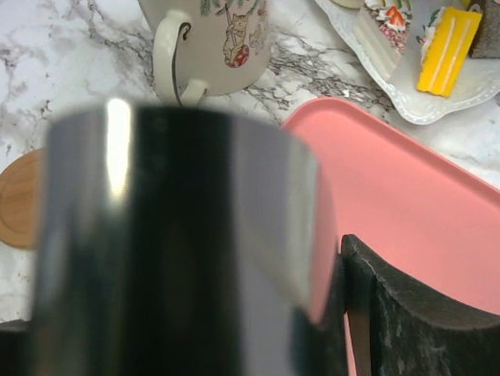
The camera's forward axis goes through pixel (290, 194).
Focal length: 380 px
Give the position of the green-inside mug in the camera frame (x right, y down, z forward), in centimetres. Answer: (-6.1, -12.9, 26.0)
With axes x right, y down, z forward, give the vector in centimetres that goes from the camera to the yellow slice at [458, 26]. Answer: (14.3, -14.3, 31.6)
